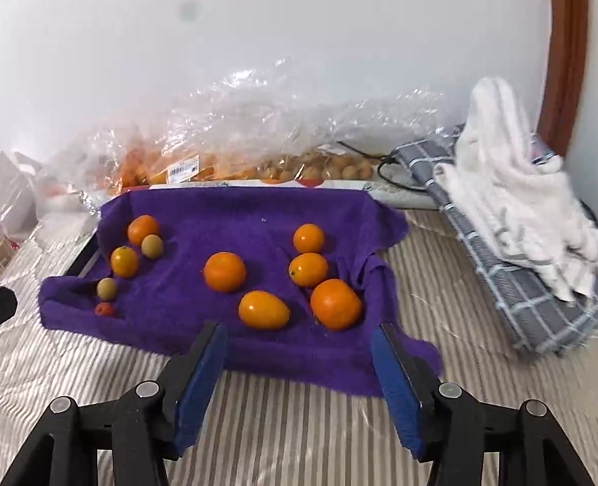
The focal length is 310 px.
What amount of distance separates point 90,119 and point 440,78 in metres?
0.65

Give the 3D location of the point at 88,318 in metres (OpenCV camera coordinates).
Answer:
(-0.195, 0.069, 0.234)

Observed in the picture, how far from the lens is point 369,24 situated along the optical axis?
371 mm

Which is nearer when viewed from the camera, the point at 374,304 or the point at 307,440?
the point at 307,440

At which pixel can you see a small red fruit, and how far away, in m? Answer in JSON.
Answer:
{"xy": [104, 308], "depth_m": 0.256}

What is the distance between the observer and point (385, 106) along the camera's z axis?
34.4 cm

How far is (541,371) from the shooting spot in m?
0.20

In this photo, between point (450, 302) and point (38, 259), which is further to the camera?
point (38, 259)

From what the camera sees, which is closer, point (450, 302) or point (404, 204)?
point (450, 302)

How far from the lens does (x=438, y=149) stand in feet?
1.20

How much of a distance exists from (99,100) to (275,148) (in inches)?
14.80

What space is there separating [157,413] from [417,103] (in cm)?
41.1

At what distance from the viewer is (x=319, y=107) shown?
37.8 centimetres

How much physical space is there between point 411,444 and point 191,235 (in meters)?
0.34

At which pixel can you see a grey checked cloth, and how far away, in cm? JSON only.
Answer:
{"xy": [515, 294], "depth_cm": 22.3}

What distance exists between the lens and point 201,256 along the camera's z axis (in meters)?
0.33

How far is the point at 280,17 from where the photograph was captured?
372 millimetres

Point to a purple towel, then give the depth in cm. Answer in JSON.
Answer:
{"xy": [242, 218], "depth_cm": 36.9}

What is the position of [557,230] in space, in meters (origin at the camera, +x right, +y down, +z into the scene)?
(0.251, -0.013, 0.224)

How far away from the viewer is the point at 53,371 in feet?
0.73
